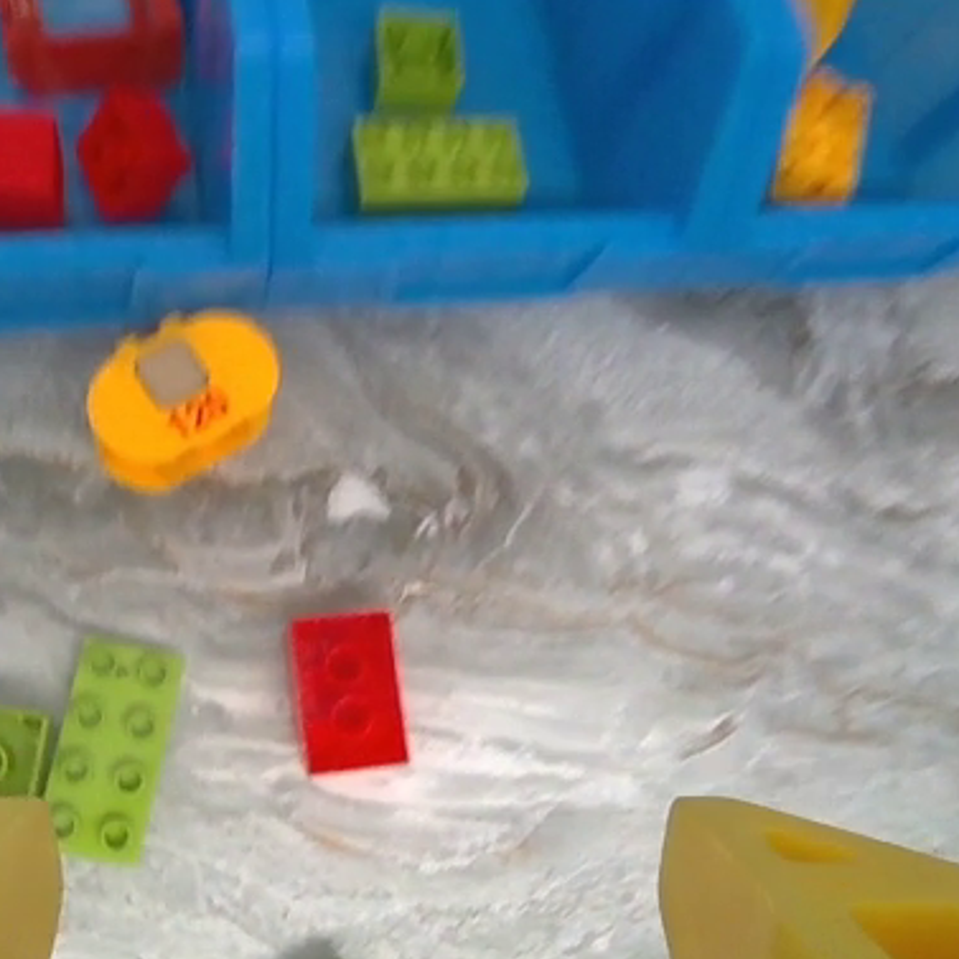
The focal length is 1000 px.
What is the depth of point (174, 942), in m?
0.30
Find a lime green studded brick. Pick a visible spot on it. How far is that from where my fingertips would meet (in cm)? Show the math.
Where the fingertips would meet: at (359, 852), depth: about 9.3 cm
Lime green studded brick: at (443, 158), depth: about 37.1 cm
Ahead = object depth - fingertip depth = 37.1 - 9.3 = 27.8 cm
Right of the fingertips: about 3.5 cm
Down from the fingertips: about -15.3 cm
Total distance = sqrt(ahead^2 + right^2 + down^2) = sqrt(27.8^2 + 3.5^2 + (-15.3)^2) = 31.9 cm
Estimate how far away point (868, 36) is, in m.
0.44
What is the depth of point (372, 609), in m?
0.34
